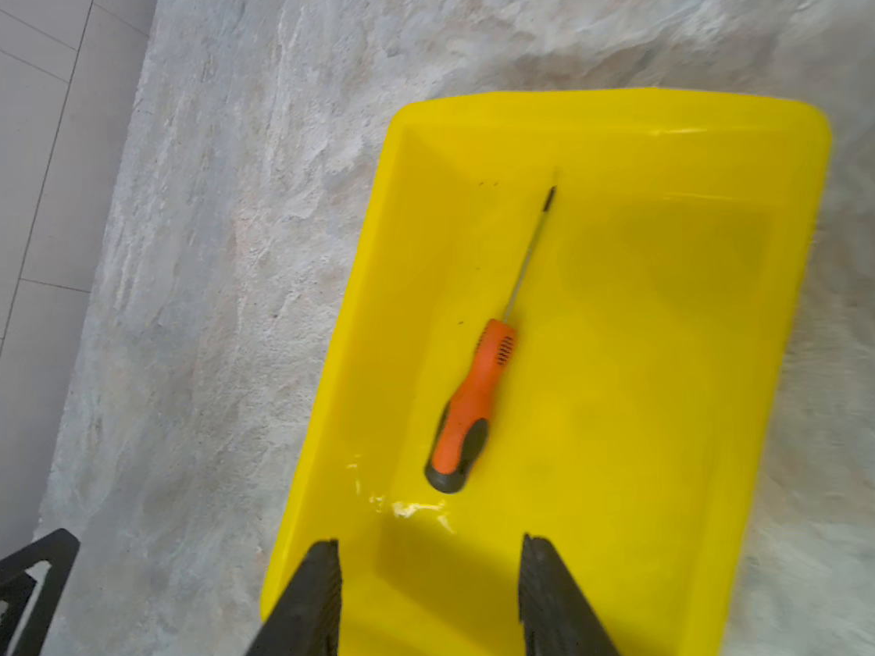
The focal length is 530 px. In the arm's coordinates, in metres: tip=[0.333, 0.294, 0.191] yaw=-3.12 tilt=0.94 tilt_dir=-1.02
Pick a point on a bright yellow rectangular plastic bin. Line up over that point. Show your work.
Bright yellow rectangular plastic bin: at (616, 466)
Where the gripper would land: (654, 488)
Error right in the image: about -0.016 m
Error up in the image: about 0.008 m
Image right, in the arm's axes = (cos(yaw), sin(yaw)) = (cos(-3.12), sin(-3.12)) = (-1.000, -0.022)
Image up, in the arm's axes = (-sin(yaw), cos(yaw)) = (0.022, -1.000)
Move = error right * image right + error up * image up = -0.016 * (-1.000, -0.022) + 0.008 * (0.022, -1.000) = (0.016, -0.008) m
Target = tip + move = (0.333, 0.294) + (0.016, -0.008) = (0.349, 0.286) m
Length of the move = sqrt(0.016^2 + (-0.008)^2) = 0.018 m
Lined up before moving (within 0.02 m)? 0.018 < 0.02, so yes
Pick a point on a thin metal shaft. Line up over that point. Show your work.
Thin metal shaft: at (553, 187)
Where the gripper would land: (654, 488)
Error right in the image: about -0.033 m
Error up in the image: about 0.141 m
Image right, in the arm's axes = (cos(yaw), sin(yaw)) = (cos(-3.12), sin(-3.12)) = (-1.000, -0.022)
Image up, in the arm's axes = (-sin(yaw), cos(yaw)) = (0.022, -1.000)
Move = error right * image right + error up * image up = -0.033 * (-1.000, -0.022) + 0.141 * (0.022, -1.000) = (0.036, -0.140) m
Target = tip + move = (0.333, 0.294) + (0.036, -0.140) = (0.369, 0.154) m
Length of the move = sqrt(0.036^2 + (-0.140)^2) = 0.145 m
Lined up before moving (within 0.02 m)? 0.145 >= 0.02, so no
